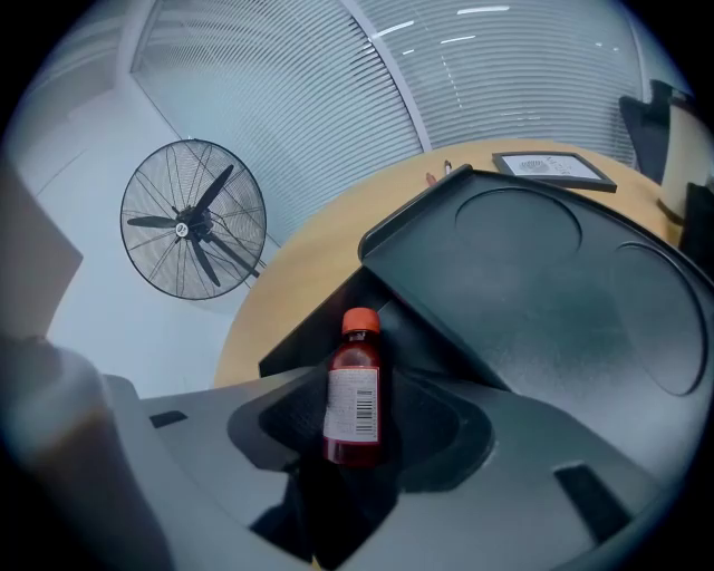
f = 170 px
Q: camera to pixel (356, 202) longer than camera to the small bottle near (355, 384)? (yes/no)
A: Yes.
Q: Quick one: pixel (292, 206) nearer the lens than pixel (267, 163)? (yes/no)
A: No.
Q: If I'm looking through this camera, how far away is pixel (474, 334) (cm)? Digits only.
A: 6.4
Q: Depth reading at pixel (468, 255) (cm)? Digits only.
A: 8.7
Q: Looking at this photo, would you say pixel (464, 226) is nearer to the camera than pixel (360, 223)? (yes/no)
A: Yes.
